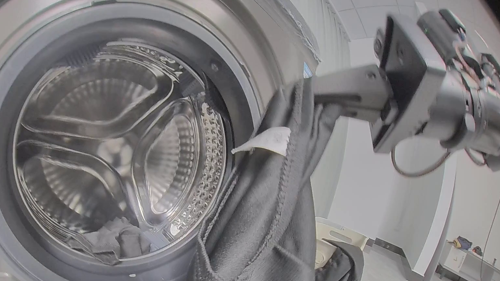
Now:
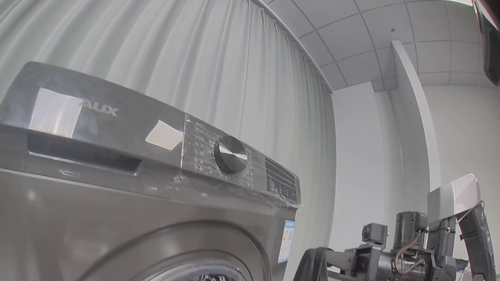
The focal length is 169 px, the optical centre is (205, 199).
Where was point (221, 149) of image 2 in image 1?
out of view
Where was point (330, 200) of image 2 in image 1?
[340, 148]
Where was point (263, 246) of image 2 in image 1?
[279, 63]
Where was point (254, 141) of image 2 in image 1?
hidden
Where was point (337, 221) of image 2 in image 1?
[345, 173]
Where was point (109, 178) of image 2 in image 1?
out of view
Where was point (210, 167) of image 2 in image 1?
out of view
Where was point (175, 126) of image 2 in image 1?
out of view
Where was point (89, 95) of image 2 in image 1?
out of view
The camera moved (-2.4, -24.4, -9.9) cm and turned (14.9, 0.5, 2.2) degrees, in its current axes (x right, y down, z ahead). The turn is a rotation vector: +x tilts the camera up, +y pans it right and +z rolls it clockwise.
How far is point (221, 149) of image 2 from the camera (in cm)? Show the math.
Same point in image 1: out of view, so can't triangulate
Estimated depth ≈ 23.2 cm
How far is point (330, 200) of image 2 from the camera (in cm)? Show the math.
Same point in image 1: (340, 148)
Lens distortion: too large to triangulate
Estimated depth ≈ 191.2 cm
